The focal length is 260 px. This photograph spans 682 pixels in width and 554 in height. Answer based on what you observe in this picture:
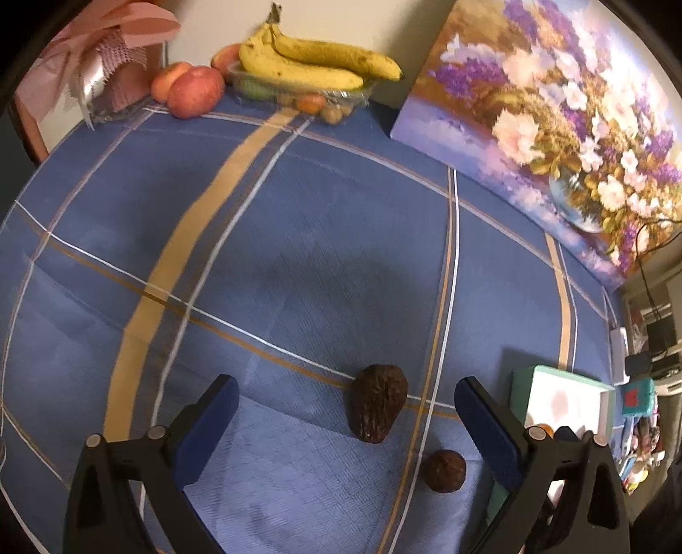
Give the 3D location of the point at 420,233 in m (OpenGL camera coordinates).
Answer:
(0.073, 0.064, -0.240)

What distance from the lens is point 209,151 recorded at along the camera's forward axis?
0.706ft

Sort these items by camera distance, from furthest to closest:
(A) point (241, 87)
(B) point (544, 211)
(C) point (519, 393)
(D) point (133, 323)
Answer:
(B) point (544, 211) → (A) point (241, 87) → (C) point (519, 393) → (D) point (133, 323)

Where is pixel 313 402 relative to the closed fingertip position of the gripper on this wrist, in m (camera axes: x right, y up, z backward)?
(-0.021, -0.035, -0.038)

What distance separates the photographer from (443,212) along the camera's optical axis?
0.852ft

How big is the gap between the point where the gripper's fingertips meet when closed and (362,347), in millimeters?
62

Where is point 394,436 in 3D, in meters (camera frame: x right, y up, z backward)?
(0.037, -0.102, -0.174)

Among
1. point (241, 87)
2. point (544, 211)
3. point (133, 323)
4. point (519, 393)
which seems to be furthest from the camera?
point (544, 211)

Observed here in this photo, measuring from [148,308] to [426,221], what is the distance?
26.1cm

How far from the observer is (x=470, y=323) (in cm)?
22.2

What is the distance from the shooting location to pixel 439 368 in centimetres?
20.1

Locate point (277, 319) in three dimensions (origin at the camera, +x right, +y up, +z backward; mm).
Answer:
(-48, -14, -181)

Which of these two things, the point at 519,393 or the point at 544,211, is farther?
the point at 544,211

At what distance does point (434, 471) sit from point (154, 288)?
0.818 feet

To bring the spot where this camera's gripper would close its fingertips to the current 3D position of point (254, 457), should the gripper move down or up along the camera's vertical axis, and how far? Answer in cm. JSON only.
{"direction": "down", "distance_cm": 7.1}

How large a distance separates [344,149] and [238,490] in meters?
0.333

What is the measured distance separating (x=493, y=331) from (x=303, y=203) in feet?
0.710

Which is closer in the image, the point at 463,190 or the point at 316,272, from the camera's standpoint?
the point at 316,272

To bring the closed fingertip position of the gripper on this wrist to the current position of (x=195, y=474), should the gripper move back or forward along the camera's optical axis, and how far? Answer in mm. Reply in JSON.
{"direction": "back", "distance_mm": 70}

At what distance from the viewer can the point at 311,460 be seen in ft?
0.507

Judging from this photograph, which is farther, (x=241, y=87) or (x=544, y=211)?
(x=544, y=211)

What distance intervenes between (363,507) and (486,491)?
0.126 meters

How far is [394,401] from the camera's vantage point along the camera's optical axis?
158mm

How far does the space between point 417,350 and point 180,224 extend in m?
0.222

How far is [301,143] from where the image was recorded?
0.806 feet

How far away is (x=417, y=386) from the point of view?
19.2 cm

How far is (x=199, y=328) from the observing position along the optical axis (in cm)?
16.4
